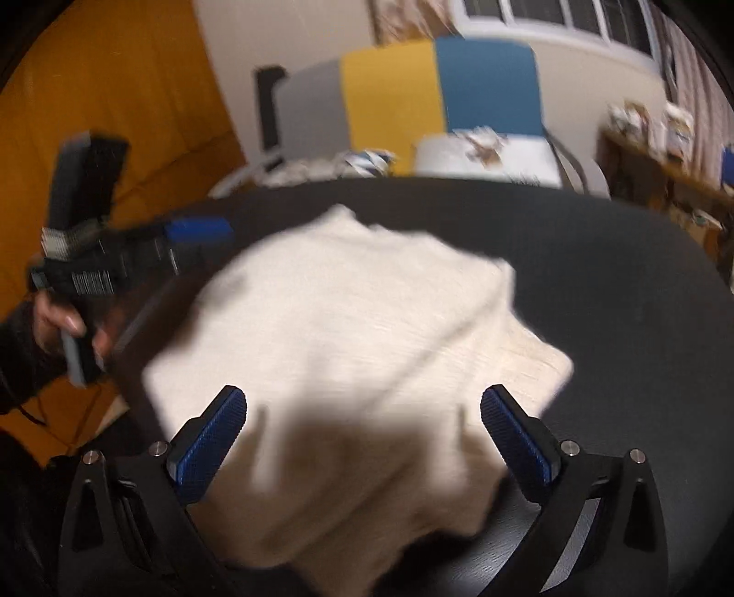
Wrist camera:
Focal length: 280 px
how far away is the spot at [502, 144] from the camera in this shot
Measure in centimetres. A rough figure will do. 71 cm.
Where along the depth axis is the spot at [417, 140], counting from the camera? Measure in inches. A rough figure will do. 36 in.
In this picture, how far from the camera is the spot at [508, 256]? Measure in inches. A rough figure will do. 11 in.
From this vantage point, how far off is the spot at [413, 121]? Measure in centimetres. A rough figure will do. 88 cm.
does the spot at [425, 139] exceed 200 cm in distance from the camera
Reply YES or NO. NO.
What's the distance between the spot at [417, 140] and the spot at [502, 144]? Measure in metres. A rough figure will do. 0.34 m.
